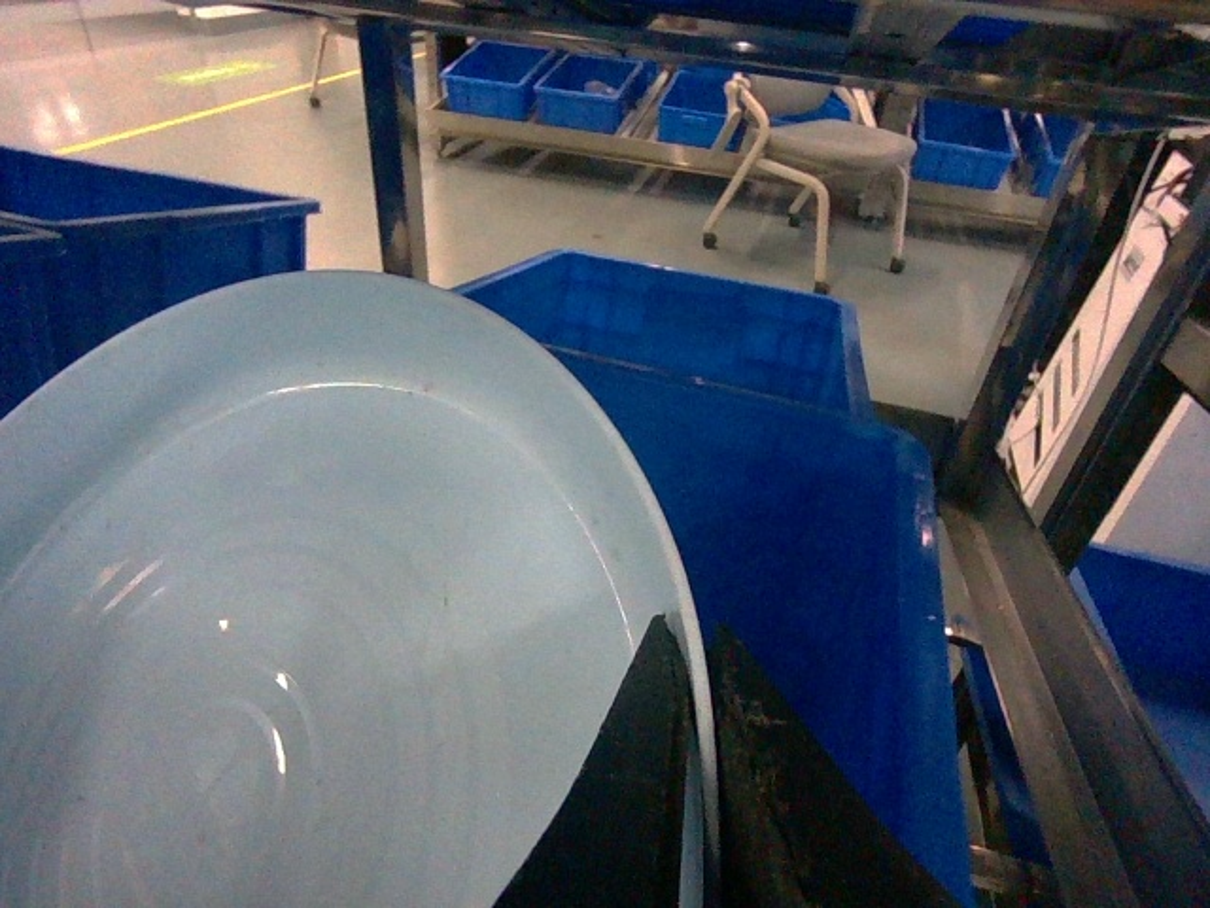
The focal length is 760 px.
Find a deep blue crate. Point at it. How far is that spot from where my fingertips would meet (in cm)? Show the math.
Where the fingertips would meet: pixel (681, 642), depth ≈ 10.1 cm
Deep blue crate: pixel (715, 330), depth ≈ 82.7 cm
Ahead = object depth − fingertip depth = 82.7 − 10.1 = 72.6 cm
Right of the fingertips ≈ 10.2 cm
Down from the fingertips ≈ -17.7 cm
Straight-line distance = √(ahead² + right² + down²) = √(72.6² + 10.2² + (-17.7)²) = 75.4 cm
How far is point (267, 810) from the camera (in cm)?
11.6
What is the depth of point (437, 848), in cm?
10.6
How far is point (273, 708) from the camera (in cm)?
12.5
